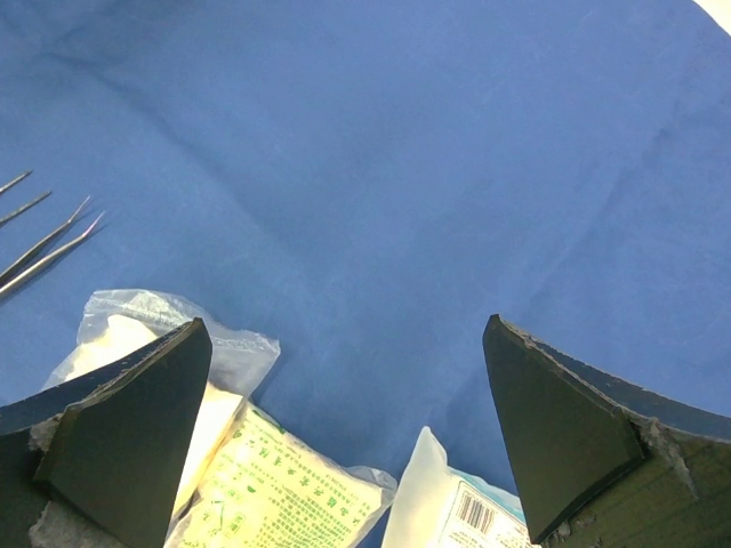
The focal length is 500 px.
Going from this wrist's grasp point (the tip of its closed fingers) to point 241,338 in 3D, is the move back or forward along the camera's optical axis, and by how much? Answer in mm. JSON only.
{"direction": "forward", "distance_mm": 111}

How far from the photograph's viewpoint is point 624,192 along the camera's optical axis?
360 millimetres

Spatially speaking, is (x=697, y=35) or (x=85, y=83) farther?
(x=697, y=35)

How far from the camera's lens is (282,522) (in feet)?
0.725

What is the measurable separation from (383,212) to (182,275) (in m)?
0.124

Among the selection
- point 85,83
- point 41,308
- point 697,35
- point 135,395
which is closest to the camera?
point 135,395

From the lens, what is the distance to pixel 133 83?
282 mm

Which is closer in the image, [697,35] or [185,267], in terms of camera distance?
[185,267]

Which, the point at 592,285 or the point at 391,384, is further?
the point at 592,285

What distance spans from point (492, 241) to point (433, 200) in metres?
0.047

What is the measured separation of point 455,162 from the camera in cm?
32.8

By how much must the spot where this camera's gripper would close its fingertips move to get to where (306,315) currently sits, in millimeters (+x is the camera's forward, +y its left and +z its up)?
(130, 27, -6)

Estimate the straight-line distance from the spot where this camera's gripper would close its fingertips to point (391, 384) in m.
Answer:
0.143

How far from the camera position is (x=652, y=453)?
68 mm

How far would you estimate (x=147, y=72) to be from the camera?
0.286 m

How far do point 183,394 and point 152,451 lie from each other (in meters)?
0.021

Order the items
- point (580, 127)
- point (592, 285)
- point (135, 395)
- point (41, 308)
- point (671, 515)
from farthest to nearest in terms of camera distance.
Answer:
point (580, 127) > point (592, 285) > point (41, 308) > point (135, 395) > point (671, 515)

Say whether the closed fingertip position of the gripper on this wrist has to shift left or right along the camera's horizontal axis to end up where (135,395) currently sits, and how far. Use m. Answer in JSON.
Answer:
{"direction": "left", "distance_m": 0.040}

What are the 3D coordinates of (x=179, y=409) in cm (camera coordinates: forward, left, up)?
(12.2, 4.6, -3.4)

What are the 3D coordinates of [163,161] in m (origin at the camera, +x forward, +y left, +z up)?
(0.277, 0.115, 0.064)

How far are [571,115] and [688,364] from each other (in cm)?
19.2

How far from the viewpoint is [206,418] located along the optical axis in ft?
0.773

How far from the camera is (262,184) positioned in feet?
0.951

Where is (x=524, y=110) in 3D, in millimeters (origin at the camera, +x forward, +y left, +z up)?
(353, -113, 116)

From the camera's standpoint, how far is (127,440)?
0.305 feet

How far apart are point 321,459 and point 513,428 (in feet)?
0.464

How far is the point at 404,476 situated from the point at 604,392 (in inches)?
7.17
